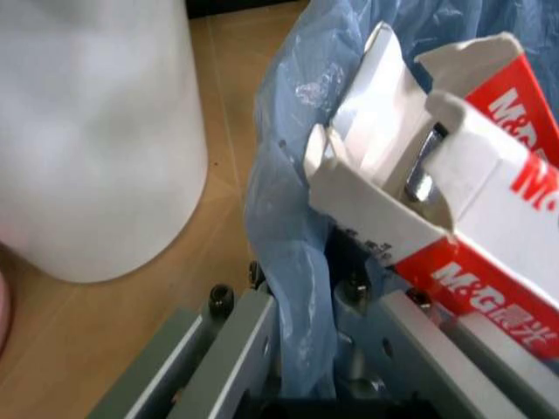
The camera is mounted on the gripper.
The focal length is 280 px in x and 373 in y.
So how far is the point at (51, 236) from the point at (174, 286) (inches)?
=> 6.6
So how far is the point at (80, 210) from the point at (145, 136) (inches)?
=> 4.1
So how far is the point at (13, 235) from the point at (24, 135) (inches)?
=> 6.7
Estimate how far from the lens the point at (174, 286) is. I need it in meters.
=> 0.451
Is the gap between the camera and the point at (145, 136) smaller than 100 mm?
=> No
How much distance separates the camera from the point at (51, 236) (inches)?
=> 13.8
